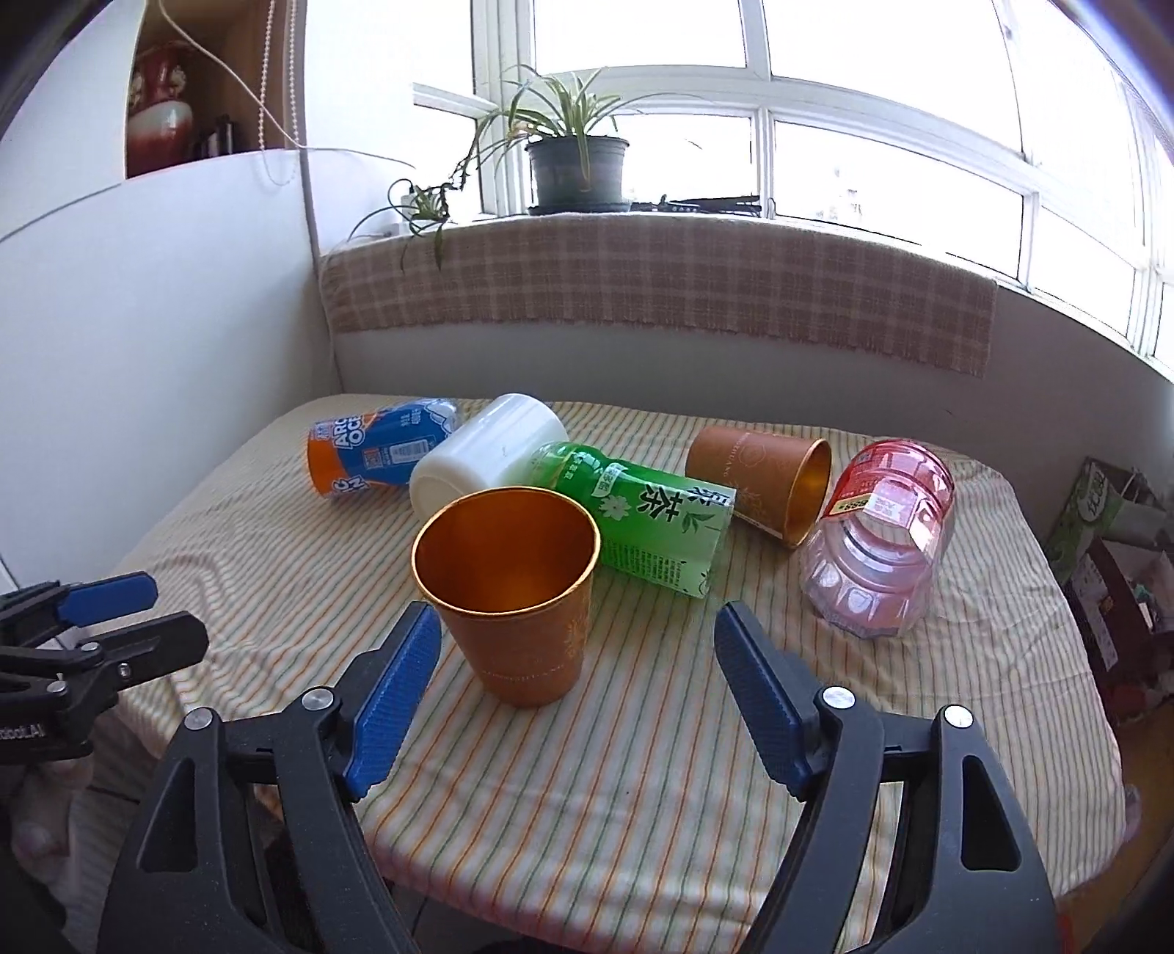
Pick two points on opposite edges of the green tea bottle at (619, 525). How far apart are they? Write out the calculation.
Physical size ≈ 5.5 cm
Edge pixels: (607, 564), (638, 465)
Size in the image = √((638 - 607)² + (564 - 465)²) = 104 px
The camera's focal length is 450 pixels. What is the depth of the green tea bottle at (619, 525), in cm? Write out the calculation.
Depth = focal length · physical size / size in the image = 450 · 5.5 / 104 = 23.8 cm
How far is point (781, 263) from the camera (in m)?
0.40
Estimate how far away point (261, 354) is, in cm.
49.9
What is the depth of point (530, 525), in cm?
19.5
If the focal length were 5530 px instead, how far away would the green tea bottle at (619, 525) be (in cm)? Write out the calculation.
Depth = focal length · physical size / size in the image = 5530 · 5.5 / 104 = 292.5 cm
